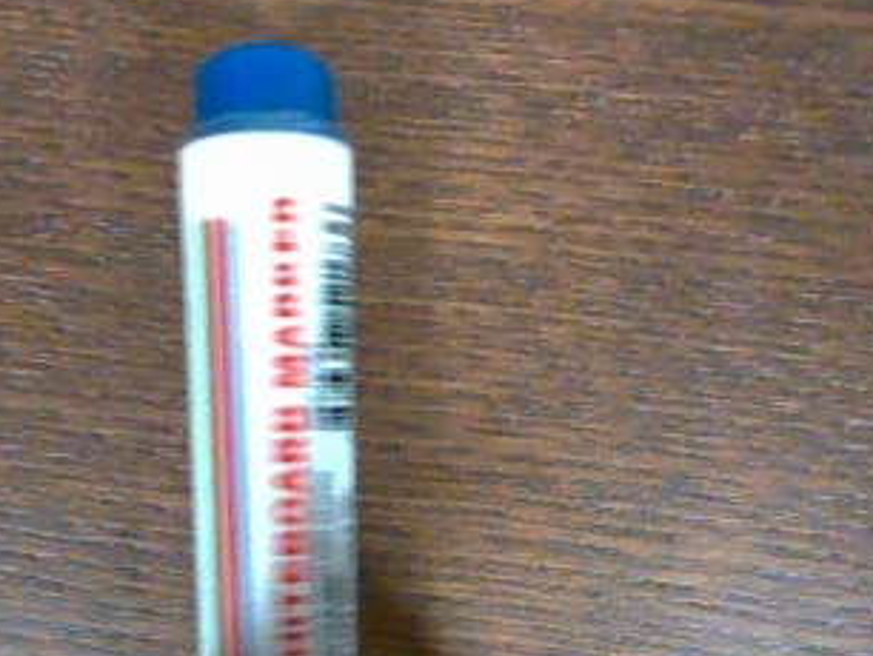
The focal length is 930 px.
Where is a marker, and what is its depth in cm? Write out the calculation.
Pixel: (263, 161)
Edge pixels: (195, 504), (352, 502)
Size in pixels = √((352 − 195)² + (504 − 502)²) = 157 px
True size ≈ 1.4 cm
Distance from the camera = focal length × true size / size in pixels = 930 × 1.4 / 157 = 8.3 cm
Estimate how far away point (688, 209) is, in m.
0.09
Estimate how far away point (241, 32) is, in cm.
9.6
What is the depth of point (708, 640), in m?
0.10
